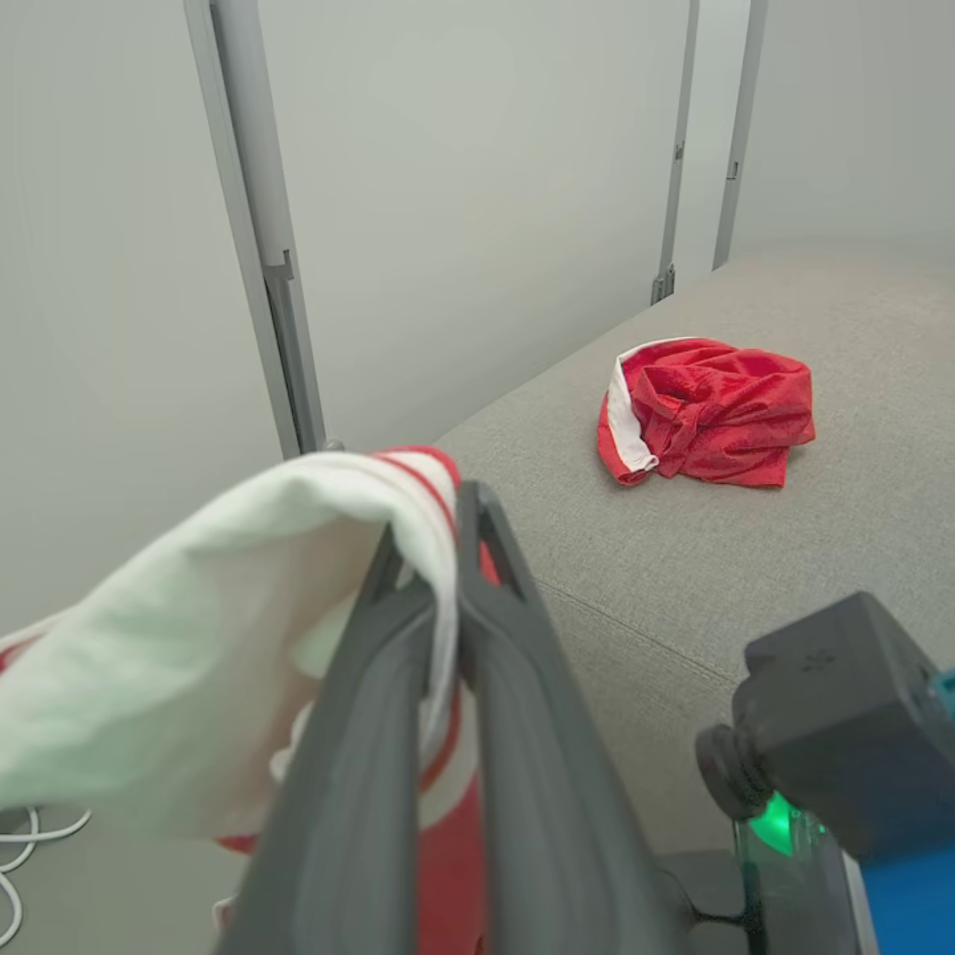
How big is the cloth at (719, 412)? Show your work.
True size: about 16.9 cm
Opposite edges: (601, 410), (812, 414)
Size in pixels = sqrt((812 - 601)^2 + (414 - 410)^2) = 211 px
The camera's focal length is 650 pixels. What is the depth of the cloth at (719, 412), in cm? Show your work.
Depth = focal length * true size / size in pixels = 650 * 16.9 / 211 = 52.1 cm
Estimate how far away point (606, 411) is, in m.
0.591
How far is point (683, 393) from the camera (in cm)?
54.8
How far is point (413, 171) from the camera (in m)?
0.847
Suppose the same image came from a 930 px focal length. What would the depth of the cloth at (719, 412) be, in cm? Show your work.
Depth = focal length * true size / size in pixels = 930 * 16.9 / 211 = 74.5 cm
